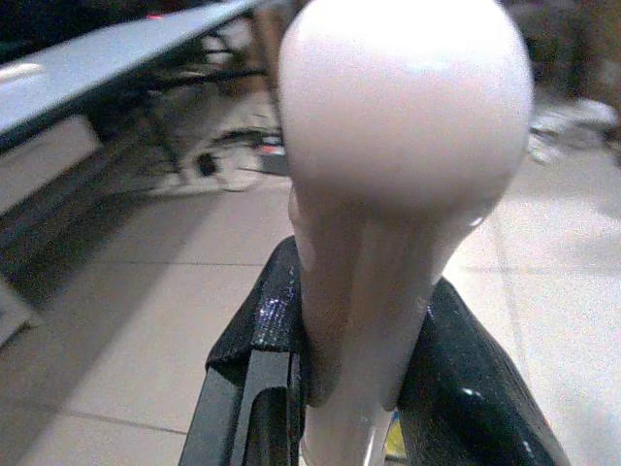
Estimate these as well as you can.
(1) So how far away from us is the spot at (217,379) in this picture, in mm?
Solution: Roughly 61 millimeters
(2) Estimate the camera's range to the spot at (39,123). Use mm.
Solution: Roughly 555 millimeters
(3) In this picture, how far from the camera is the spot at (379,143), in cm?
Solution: Roughly 5.9 centimeters
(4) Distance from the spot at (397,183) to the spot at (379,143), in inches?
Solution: Roughly 0.3 inches
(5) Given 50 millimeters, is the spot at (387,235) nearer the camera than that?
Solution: No
